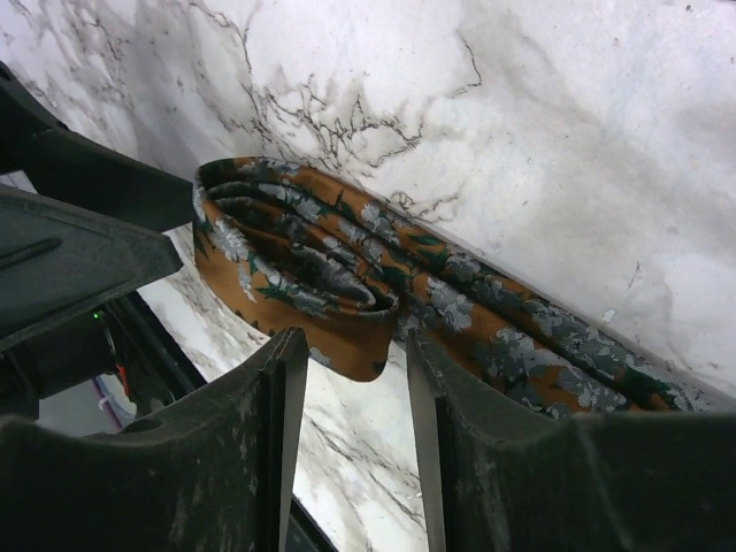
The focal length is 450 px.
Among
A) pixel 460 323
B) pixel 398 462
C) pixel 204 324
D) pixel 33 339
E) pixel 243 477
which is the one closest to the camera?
pixel 243 477

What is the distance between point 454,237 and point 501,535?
11.2 cm

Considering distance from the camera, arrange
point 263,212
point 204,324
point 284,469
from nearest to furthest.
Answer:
point 284,469 < point 263,212 < point 204,324

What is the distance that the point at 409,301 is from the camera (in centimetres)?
16.1

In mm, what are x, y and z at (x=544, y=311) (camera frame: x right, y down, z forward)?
(52, 10, 136)

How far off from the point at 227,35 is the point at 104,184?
0.307 ft

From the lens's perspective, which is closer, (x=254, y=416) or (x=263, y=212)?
(x=254, y=416)

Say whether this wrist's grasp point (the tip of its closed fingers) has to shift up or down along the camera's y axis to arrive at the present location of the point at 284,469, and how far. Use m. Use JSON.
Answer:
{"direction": "down", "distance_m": 0.029}

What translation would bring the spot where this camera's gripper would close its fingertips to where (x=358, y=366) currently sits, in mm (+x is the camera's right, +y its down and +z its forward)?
(1, 11, 8)

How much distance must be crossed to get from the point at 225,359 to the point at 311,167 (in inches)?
5.84

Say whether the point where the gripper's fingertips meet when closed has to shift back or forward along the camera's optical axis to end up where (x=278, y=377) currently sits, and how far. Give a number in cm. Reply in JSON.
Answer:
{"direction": "back", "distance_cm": 4.0}

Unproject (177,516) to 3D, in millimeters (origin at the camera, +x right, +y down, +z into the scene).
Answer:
(-26, 32, 59)

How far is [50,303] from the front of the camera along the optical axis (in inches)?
5.70

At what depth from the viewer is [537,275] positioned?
14.2 centimetres

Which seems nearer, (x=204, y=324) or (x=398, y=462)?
(x=398, y=462)

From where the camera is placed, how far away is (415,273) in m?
0.16

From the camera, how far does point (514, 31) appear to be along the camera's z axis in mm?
125

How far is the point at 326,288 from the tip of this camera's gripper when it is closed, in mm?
26

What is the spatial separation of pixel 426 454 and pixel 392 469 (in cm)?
11.8

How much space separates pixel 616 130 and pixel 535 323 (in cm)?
5.9

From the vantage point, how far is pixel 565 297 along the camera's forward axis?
139mm

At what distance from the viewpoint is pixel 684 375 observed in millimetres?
124

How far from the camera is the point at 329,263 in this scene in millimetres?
168

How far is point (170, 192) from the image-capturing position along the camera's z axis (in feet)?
0.74

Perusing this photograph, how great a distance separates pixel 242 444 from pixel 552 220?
105 mm

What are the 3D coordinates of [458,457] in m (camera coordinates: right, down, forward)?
(0.013, 0.026, 0.066)

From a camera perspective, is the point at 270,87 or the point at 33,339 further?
the point at 33,339
